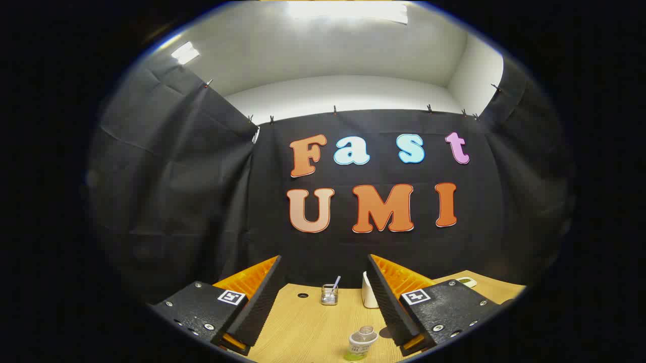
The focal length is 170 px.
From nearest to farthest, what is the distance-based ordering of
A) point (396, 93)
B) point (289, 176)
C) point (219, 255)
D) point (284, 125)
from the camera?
point (219, 255)
point (289, 176)
point (284, 125)
point (396, 93)

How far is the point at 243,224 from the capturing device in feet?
2.92

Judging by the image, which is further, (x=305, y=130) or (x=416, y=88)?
(x=416, y=88)

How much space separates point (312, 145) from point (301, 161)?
0.16 metres

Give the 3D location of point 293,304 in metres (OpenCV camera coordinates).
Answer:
(-0.150, 0.598, 0.548)

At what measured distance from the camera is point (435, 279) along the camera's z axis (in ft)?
2.25

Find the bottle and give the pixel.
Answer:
(362,344)

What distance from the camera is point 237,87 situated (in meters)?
2.23

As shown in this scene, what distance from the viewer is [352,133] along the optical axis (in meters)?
1.08

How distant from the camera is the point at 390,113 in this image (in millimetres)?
1115

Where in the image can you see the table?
[308, 327]

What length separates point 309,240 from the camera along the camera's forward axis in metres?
0.89

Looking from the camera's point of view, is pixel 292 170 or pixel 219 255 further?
pixel 292 170

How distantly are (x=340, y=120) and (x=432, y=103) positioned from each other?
1.90 m

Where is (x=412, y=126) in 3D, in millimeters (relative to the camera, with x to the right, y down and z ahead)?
(626, -518, 1026)

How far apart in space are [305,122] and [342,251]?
1.10 metres

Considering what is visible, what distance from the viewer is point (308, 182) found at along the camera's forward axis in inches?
39.45

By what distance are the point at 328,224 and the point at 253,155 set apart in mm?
798

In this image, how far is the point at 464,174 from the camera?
836mm

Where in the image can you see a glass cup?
[329,294]
